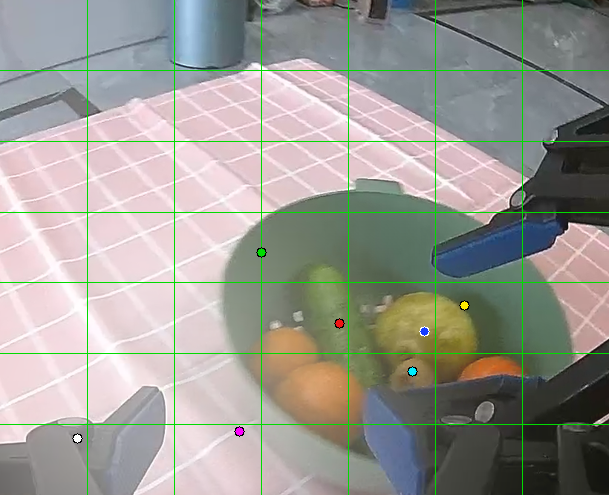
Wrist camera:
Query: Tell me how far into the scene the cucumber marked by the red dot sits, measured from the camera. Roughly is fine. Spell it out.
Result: thirty-one centimetres
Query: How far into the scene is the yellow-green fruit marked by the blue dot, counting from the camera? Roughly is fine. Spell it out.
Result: thirty centimetres
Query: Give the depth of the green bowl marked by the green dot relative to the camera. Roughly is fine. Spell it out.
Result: thirty-three centimetres
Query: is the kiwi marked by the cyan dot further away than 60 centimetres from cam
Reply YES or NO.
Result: NO
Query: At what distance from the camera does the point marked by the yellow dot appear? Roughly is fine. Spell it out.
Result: thirty-six centimetres
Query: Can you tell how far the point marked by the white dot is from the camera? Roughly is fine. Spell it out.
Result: ten centimetres
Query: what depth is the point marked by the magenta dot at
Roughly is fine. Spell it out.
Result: thirty centimetres
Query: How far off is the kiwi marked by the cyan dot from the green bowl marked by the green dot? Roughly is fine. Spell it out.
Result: eleven centimetres
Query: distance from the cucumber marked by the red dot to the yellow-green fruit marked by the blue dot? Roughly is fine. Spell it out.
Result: five centimetres
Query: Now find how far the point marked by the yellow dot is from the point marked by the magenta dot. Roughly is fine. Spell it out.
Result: seventeen centimetres
